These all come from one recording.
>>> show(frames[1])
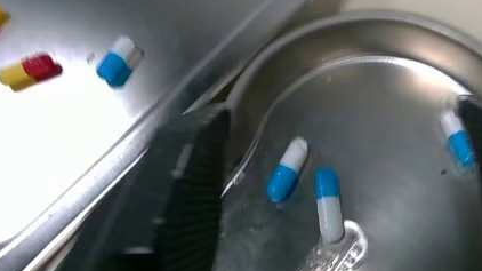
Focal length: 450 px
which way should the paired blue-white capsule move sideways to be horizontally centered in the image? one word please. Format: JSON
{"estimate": "right"}

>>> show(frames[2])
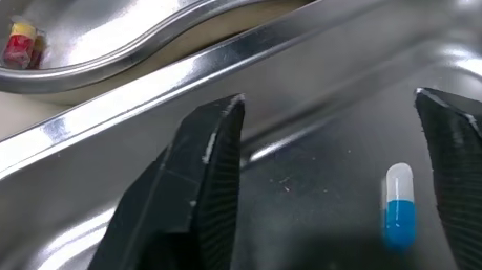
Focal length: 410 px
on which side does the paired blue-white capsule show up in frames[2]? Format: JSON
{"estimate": "right"}

